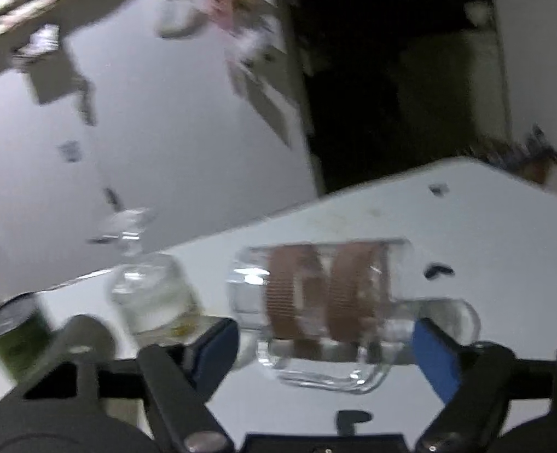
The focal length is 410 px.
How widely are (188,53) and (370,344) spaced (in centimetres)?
96.1

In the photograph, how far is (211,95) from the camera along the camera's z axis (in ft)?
3.478

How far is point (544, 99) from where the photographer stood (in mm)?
1375

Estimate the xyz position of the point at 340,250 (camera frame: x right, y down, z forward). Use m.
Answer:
(0.043, 0.017, 0.282)

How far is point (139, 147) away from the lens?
107.3 centimetres

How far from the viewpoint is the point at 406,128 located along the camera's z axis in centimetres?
265.2

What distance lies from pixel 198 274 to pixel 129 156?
0.737 m

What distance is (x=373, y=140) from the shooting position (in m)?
2.902

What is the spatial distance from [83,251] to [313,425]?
1.093m

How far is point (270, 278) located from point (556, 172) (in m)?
1.652

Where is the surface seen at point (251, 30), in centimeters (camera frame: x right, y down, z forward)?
(-8.3, -52.2, 100.6)

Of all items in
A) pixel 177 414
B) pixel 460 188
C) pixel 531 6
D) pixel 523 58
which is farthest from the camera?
pixel 523 58

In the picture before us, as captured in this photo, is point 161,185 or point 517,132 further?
point 517,132

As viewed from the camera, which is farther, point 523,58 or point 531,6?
point 523,58

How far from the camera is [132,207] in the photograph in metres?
1.128

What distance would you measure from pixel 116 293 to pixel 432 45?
226.8 cm

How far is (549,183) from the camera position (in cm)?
146.3

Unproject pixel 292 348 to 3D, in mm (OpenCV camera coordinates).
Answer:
(10, 94, 306)

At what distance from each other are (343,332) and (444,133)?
7.438 feet

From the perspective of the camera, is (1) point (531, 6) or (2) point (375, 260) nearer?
(2) point (375, 260)

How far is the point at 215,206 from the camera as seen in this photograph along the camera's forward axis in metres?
1.175

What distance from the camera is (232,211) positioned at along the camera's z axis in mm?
1191

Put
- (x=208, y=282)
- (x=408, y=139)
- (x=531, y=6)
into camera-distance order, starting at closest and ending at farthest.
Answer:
(x=208, y=282)
(x=531, y=6)
(x=408, y=139)
